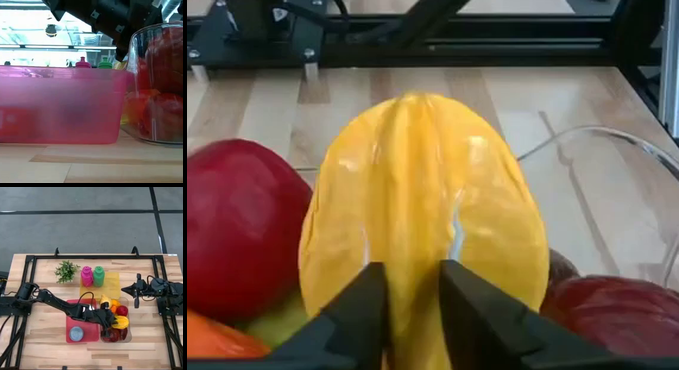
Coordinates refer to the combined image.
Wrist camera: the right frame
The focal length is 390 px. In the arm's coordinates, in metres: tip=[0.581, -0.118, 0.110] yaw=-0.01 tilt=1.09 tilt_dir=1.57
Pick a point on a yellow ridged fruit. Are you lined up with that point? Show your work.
Yellow ridged fruit: at (421, 219)
Where the gripper would land if lowered vertically: (414, 278)
Error right in the image ≈ 0.000 m
Error up in the image ≈ 0.004 m
Image right, in the arm's axes = (cos(yaw), sin(yaw)) = (cos(-0.01), sin(-0.01)) = (1.000, -0.010)
Image up, in the arm's axes = (-sin(yaw), cos(yaw)) = (0.010, 1.000)
Move = error right × image right + error up × image up = 0.000 × (1.000, -0.010) + 0.004 × (0.010, 1.000) = (0.000, 0.004) m
New position = tip + move = (0.581, -0.118) + (0.000, 0.004) = (0.581, -0.114) m
Distance to move = √(0.000² + 0.004²) = 0.004 m
Lined up (within 0.02 m)? 0.004 < 0.02, so yes
